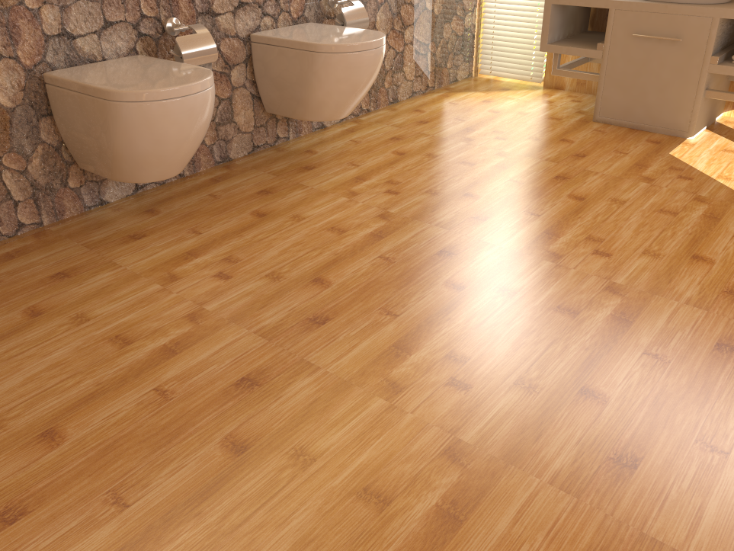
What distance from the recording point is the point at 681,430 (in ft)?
4.66

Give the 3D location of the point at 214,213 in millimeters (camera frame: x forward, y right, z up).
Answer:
(2441, -549, 226)

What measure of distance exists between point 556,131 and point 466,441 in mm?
2220

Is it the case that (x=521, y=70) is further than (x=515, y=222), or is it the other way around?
(x=521, y=70)

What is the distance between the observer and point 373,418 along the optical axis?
4.81 feet

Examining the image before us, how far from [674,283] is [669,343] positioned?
323 millimetres

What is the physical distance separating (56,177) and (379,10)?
1805 mm

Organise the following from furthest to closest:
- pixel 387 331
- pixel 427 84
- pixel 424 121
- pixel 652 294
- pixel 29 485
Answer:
pixel 427 84 → pixel 424 121 → pixel 652 294 → pixel 387 331 → pixel 29 485

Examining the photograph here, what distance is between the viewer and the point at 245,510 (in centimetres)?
125

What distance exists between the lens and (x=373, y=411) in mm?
1486

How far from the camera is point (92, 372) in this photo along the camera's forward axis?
5.34ft

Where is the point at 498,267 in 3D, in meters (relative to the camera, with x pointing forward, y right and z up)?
(2.06, 0.40, 0.03)

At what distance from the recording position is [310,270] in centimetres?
205

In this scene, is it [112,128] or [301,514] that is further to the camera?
[112,128]

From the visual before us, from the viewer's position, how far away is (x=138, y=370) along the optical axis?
64.1 inches

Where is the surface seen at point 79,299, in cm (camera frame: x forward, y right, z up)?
(192, -81, -7)

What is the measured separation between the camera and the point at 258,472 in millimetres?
1334

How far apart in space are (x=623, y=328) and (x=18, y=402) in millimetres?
1480

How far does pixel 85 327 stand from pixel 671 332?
60.2 inches

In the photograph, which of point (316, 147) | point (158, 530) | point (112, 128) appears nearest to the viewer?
point (158, 530)

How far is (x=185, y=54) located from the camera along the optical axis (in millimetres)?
2378

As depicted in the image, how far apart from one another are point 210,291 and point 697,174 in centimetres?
200

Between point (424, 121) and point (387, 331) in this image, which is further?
point (424, 121)
